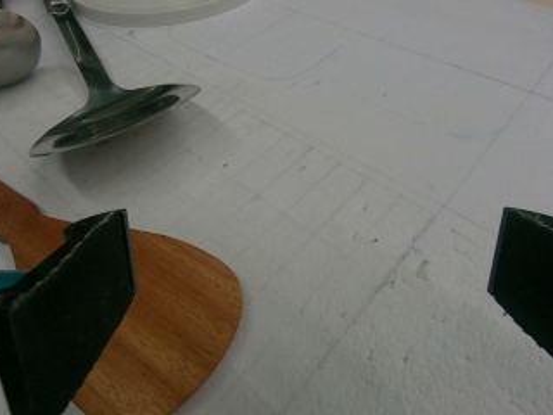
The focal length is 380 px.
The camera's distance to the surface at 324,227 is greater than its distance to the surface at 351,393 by 4.7 cm.
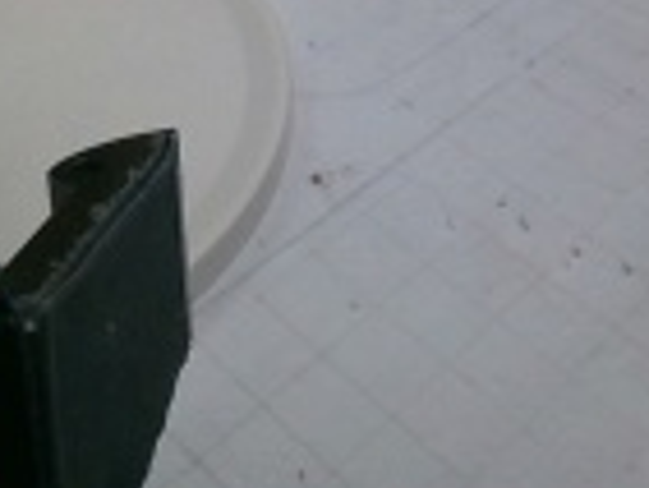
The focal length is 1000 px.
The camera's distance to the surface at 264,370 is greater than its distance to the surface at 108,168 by 14.8 cm.
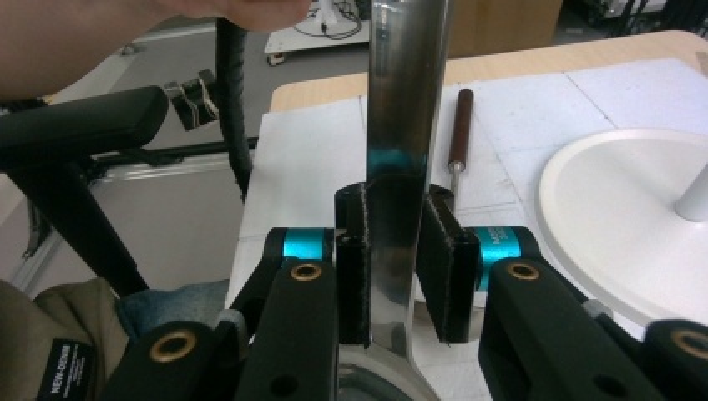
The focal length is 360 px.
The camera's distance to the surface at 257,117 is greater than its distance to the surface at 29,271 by 53.2 cm.
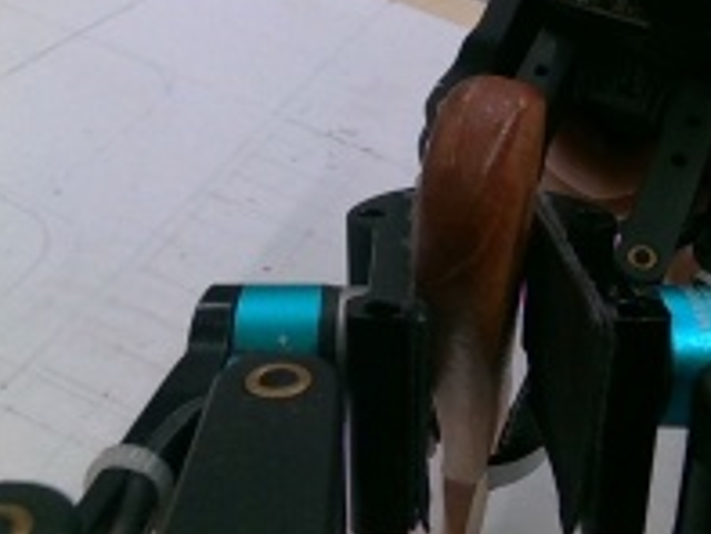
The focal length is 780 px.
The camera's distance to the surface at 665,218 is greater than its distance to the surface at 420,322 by 10.4 cm.
